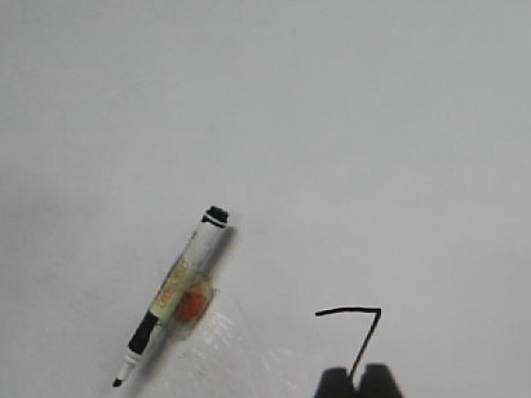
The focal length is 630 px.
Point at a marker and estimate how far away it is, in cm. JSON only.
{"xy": [211, 233], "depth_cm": 40.7}
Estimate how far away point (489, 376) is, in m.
0.34
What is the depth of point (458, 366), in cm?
34.4
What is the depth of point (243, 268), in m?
0.42
